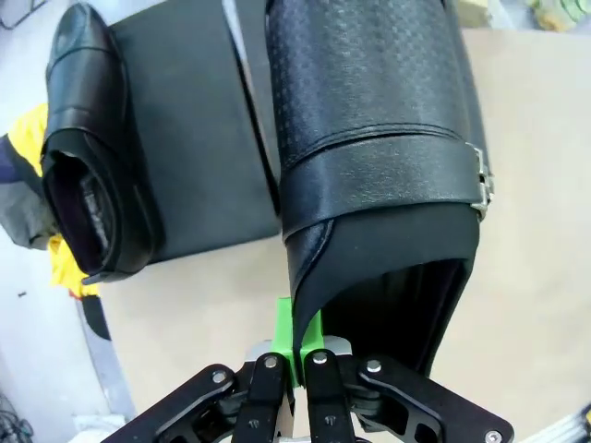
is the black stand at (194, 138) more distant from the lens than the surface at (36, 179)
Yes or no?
no

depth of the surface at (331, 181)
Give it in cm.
9.5 centimeters

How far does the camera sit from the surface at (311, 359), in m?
0.103 meters

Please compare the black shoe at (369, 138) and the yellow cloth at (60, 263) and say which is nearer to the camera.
the black shoe

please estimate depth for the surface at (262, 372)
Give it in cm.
9.7 centimeters

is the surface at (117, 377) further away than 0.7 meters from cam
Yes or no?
yes

